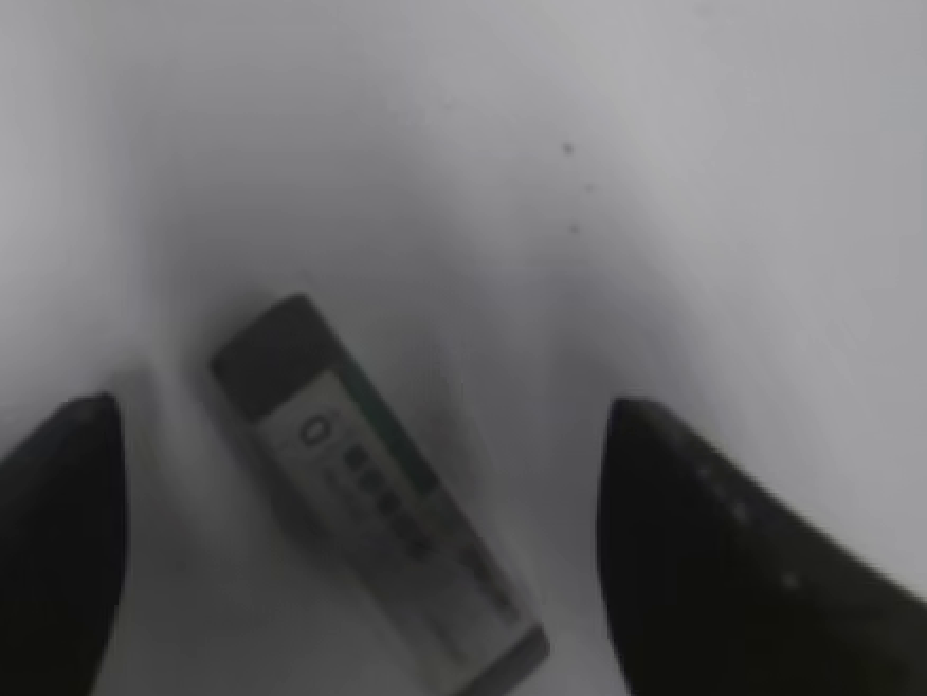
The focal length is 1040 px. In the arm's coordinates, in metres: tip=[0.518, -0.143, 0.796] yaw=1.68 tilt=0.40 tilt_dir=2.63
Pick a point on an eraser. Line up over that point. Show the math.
Eraser: at (377, 534)
Going straight down, the gripper lands at: (324, 452)
Gap right in the image ≈ 0.007 m
Gap up in the image ≈ -0.012 m
Image right, in the arm's axes = (cos(yaw), sin(yaw)) = (cos(1.68), sin(1.68)) = (-0.109, 0.994)
Image up, in the arm's axes = (-sin(yaw), cos(yaw)) = (-0.994, -0.109)
Move = gap right × image right + gap up × image up = 0.007 × (-0.109, 0.994) + (-0.012) × (-0.994, -0.109) = (0.011, 0.008) m
New position = tip + move = (0.518, -0.143) + (0.011, 0.008) = (0.529, -0.135) m
Length of the move = √(0.011² + 0.008²) = 0.014 m
Lined up before moving (within 0.02 m)? 0.014 < 0.02, so yes
